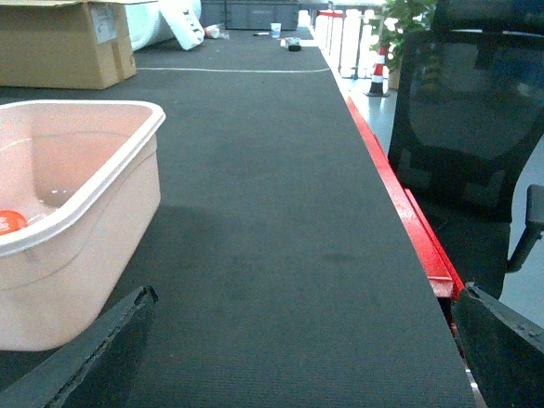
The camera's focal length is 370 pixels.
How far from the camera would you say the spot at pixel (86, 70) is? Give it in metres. Estimated at 1.158 m.
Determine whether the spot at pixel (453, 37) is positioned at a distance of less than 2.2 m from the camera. yes
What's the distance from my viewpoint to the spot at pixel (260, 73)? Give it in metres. About 1.436 m from the camera.
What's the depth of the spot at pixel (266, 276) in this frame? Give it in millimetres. Approximately 428 mm.
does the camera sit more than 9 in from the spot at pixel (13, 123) yes
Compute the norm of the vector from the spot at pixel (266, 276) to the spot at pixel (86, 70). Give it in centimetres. Roughly 105.4 cm.
